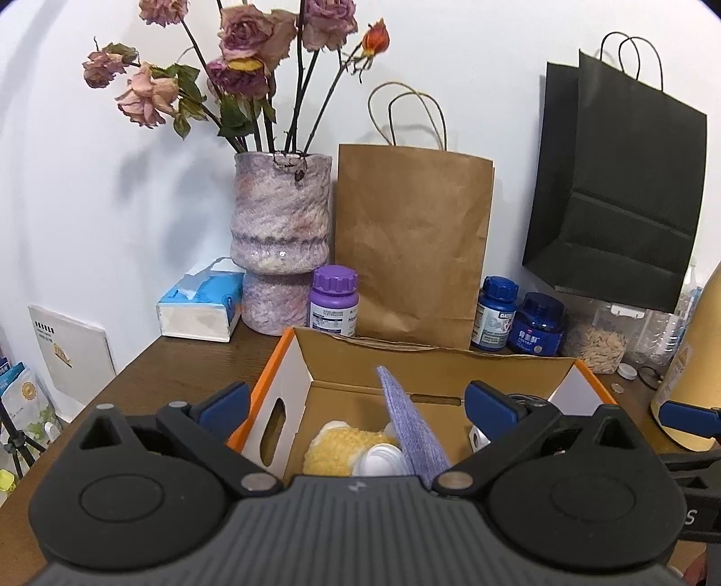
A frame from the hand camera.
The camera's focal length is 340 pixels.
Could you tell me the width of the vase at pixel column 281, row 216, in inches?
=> around 4.8 inches
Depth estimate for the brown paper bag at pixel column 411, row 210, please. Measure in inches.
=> around 15.8 inches
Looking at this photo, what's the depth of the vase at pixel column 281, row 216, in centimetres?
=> around 36.8 centimetres
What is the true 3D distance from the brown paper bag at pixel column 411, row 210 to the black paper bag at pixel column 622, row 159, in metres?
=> around 0.297 metres
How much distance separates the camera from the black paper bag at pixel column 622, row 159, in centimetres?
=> around 30.1 centimetres
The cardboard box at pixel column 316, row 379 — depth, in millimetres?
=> around 352 millimetres
